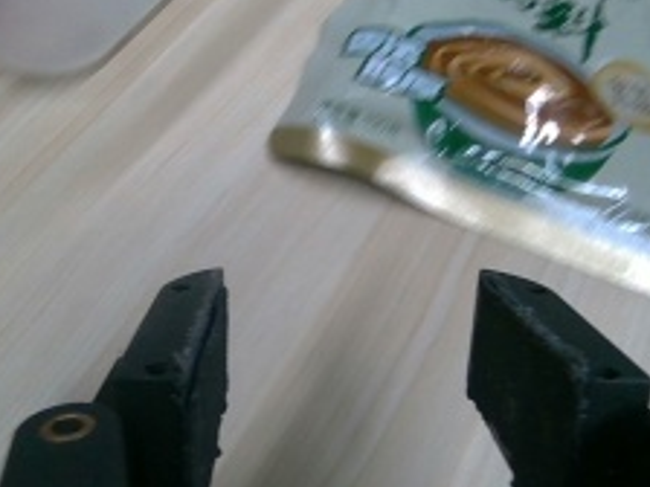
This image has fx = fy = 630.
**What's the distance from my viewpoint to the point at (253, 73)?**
7.6 in

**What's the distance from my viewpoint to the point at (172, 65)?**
7.5 in

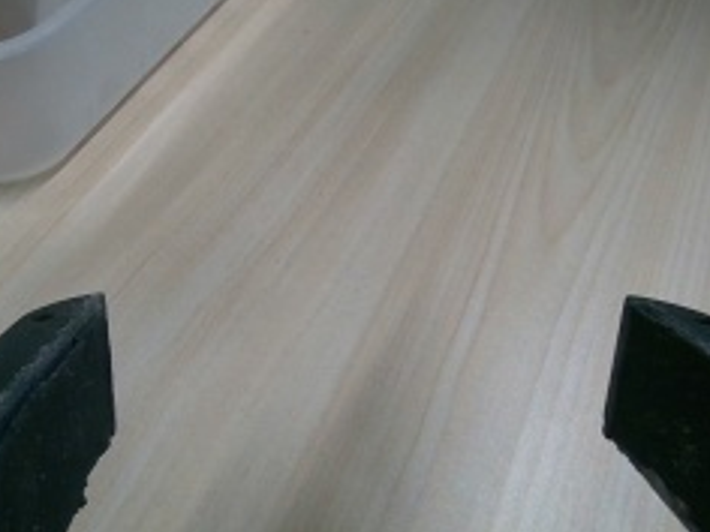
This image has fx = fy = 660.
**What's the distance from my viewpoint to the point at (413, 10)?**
9.5 in

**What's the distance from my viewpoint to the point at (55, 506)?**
2.8 in

